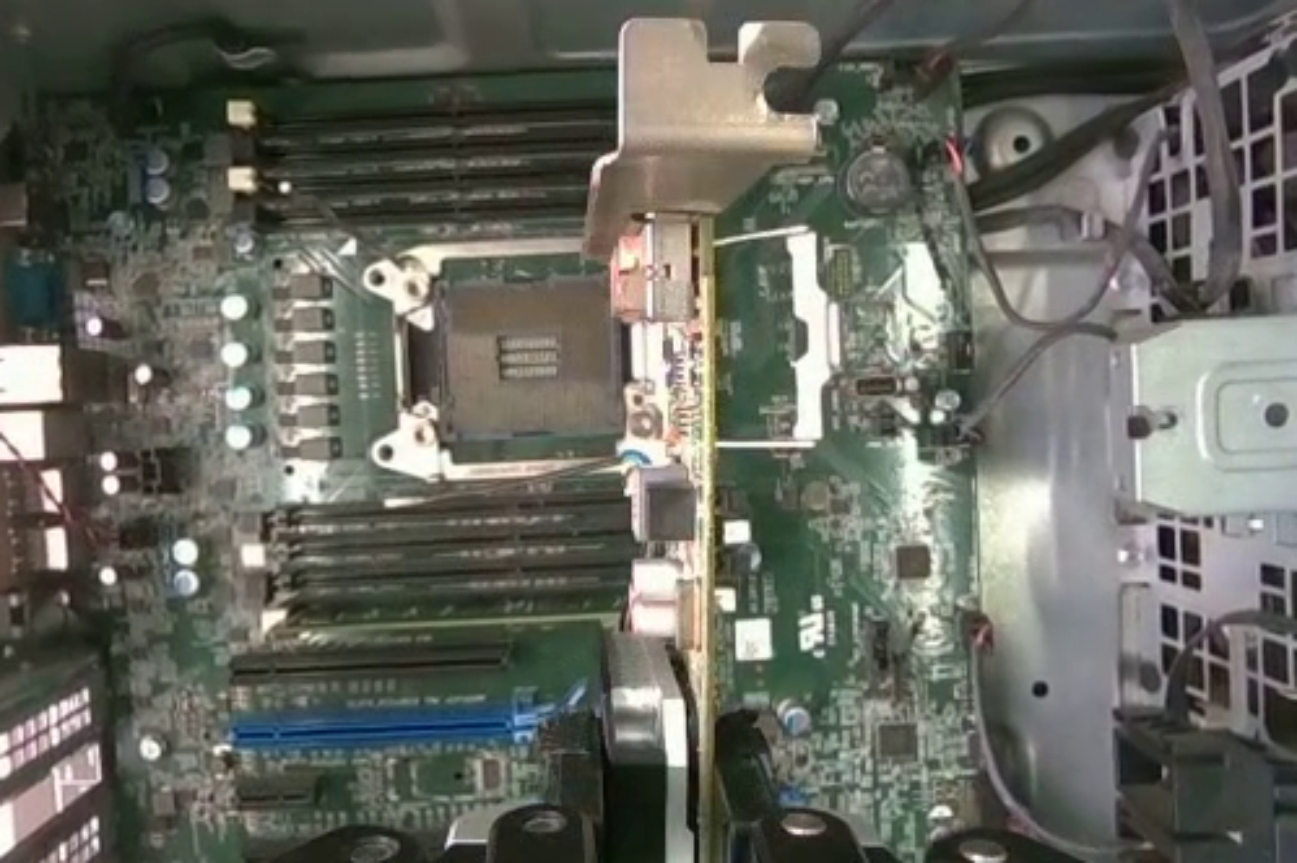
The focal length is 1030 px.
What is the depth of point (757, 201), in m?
0.330
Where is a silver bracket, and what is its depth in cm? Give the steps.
Location: (1256, 414)
Edge pixels: (1268, 318), (1274, 511)
Apparent span = √((1274 − 1268)² + (511 − 318)²) = 193 px
True span ≈ 4.8 cm
Depth = focal length × true span ÷ apparent span = 1030 × 4.8 ÷ 193 = 25.6 cm
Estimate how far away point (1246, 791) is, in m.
0.259
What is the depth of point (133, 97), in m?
0.326
